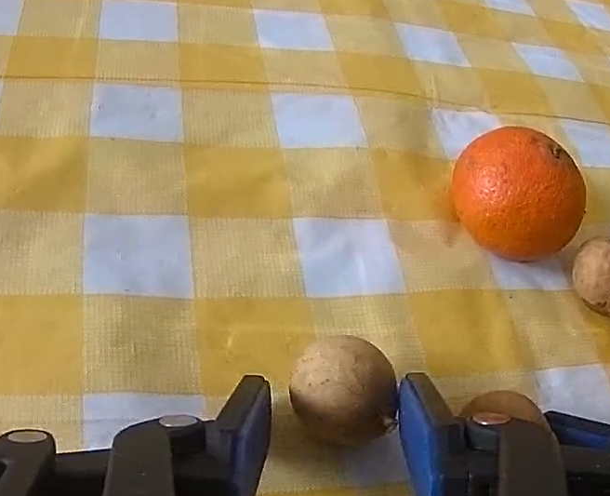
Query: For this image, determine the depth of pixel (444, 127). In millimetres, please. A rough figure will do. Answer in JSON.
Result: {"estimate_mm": 258}
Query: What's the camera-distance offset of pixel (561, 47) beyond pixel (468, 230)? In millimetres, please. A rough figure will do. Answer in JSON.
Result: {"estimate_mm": 105}
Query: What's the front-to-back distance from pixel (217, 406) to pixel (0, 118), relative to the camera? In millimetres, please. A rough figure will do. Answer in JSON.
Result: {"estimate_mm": 39}
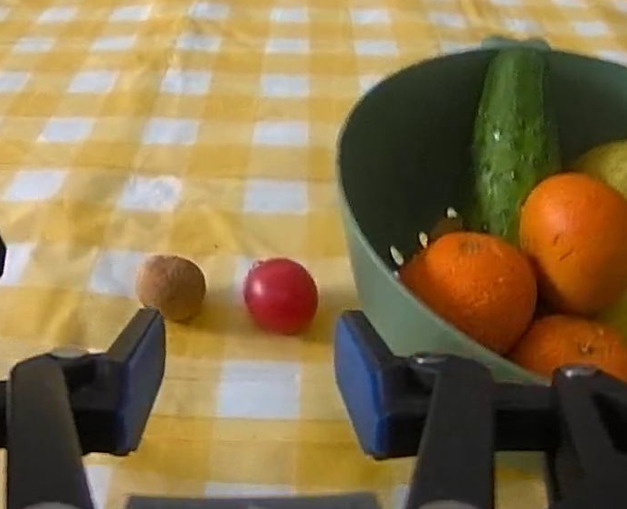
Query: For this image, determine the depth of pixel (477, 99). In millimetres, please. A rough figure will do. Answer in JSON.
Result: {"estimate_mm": 293}
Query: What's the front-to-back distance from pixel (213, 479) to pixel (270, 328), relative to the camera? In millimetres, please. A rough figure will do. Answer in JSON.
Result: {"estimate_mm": 44}
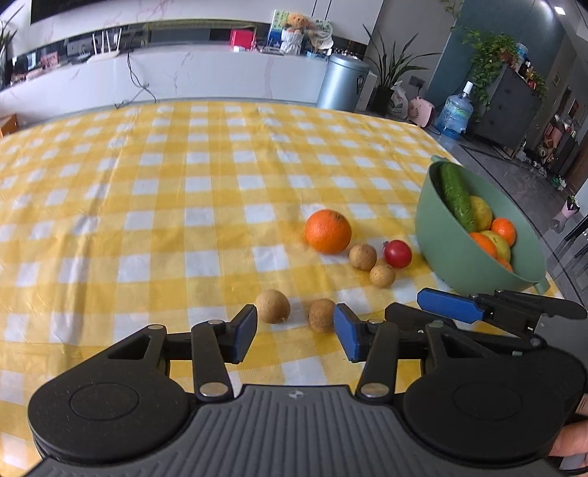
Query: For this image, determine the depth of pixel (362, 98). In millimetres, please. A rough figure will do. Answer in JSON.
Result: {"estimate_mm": 1742}
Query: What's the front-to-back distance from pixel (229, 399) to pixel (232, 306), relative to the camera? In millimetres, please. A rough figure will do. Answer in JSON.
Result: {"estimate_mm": 153}
